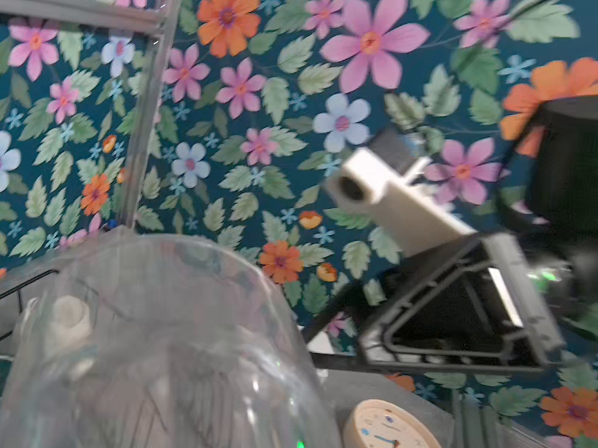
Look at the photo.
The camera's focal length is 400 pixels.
[request] Estimate depth: the spot at pixel (173, 91). Give it in meters. Digits only.
[reply] 0.790
[request] Compute the depth of the spot at pixel (406, 433) in camera coordinates. Give it in meters. Digits only.
[reply] 0.622
[request] Need to know the nearer one: the spot at pixel (228, 169) or the spot at pixel (511, 129).
[reply] spot at pixel (511, 129)
